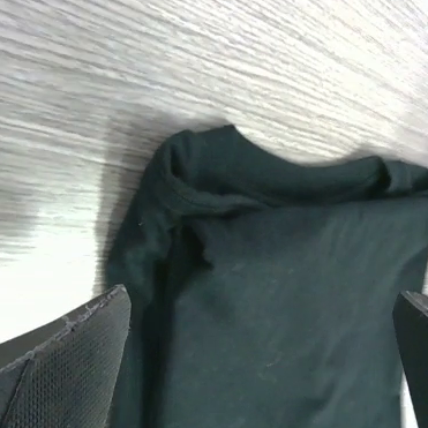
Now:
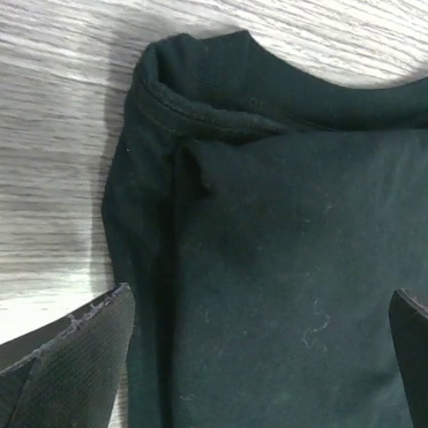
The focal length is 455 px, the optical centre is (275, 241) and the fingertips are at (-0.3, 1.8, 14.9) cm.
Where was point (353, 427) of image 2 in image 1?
out of view
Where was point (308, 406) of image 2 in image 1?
out of view
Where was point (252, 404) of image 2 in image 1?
out of view
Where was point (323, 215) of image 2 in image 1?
[286, 276]
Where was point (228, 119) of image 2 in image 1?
[221, 202]
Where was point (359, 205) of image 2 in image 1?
[312, 266]
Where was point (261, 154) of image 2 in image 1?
[243, 229]
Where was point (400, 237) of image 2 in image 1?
[338, 287]
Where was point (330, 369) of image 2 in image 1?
[278, 397]
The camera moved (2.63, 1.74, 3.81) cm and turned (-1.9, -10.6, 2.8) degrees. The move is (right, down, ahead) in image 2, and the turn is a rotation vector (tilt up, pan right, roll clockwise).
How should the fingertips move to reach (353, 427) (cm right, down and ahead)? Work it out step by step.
Match in image 1: out of view, so can't triangulate
Estimated depth ≈ 24.3 cm
Right of the camera = (x - centre x) · depth / focal length = (353 - 275) · 24.3 / 455 = 4.2 cm
Down from the camera = (y - centre y) · depth / focal length = (427 - 241) · 24.3 / 455 = 9.9 cm
From the fingertips = (right, down, depth) - fingertips = (4.2, 9.9, 24.3) - (-0.3, 1.8, 14.9) = (4.5, 8.1, 9.4) cm
If I closed now, would that point be between the fingertips? no
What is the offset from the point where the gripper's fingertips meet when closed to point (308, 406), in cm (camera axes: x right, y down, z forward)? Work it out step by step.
Match in image 1: out of view, so can't triangulate
Estimated depth ≈ 21.7 cm
Right of the camera = (x - centre x) · depth / focal length = (308 - 275) · 21.7 / 455 = 1.6 cm
Down from the camera = (y - centre y) · depth / focal length = (406 - 241) · 21.7 / 455 = 7.9 cm
From the fingertips = (right, down, depth) - fingertips = (1.6, 7.9, 21.7) - (-0.3, 1.8, 14.9) = (1.9, 6.1, 6.8) cm
If I closed now, would that point be between the fingertips? no
